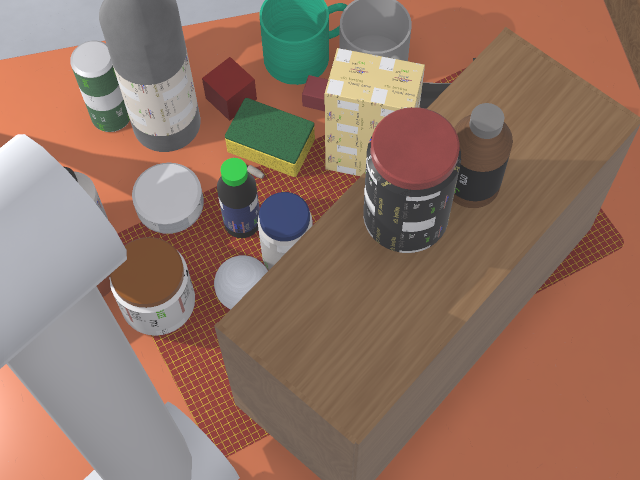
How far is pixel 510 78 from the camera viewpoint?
3.846ft

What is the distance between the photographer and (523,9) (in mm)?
1520

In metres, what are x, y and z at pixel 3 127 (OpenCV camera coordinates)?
(-0.410, -0.146, 1.448)

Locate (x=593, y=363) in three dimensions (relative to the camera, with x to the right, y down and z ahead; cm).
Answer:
(31.9, 14.4, 130.3)

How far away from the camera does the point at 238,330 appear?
1055mm

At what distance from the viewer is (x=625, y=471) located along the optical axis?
124.8 centimetres

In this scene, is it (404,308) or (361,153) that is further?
(361,153)

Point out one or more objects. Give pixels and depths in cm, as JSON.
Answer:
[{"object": "can", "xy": [99, 86], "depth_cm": 134.4}, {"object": "block", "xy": [314, 93], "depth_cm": 142.9}]

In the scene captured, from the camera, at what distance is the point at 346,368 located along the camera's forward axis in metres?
1.038

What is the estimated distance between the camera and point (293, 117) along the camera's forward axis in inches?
55.19

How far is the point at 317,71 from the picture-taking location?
1462mm

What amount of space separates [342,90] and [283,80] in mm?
227

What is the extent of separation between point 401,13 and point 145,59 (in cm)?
36.2

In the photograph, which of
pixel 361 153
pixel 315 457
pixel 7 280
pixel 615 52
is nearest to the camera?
pixel 7 280

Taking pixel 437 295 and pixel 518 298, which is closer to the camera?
pixel 437 295

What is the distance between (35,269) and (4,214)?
0.126ft

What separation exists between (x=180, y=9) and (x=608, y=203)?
0.809 metres

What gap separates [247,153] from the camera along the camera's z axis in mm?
1406
